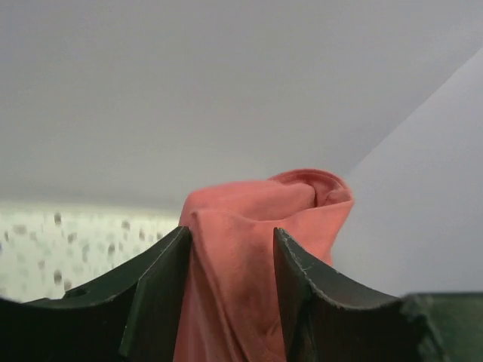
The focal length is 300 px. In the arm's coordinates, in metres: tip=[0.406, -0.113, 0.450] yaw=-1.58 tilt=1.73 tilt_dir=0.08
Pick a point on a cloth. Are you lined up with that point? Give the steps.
Cloth: pixel (230, 316)
Spot straight below the gripper: (230, 231)
Error right in the image ~ 0.008 m
Error up in the image ~ -0.036 m
Image right, in the arm's axes = (cos(yaw), sin(yaw)) = (cos(-1.58), sin(-1.58)) = (-0.009, -1.000)
Image up, in the arm's axes = (-sin(yaw), cos(yaw)) = (1.000, -0.009)
Move = error right * image right + error up * image up = 0.008 * (-0.009, -1.000) + (-0.036) * (1.000, -0.009) = (-0.036, -0.008) m
New position = tip + move = (0.406, -0.113) + (-0.036, -0.008) = (0.370, -0.121) m
Length of the move = sqrt((-0.036)**2 + (-0.008)**2) = 0.037 m
Lined up (within 0.02 m)? 0.037 >= 0.02, so no
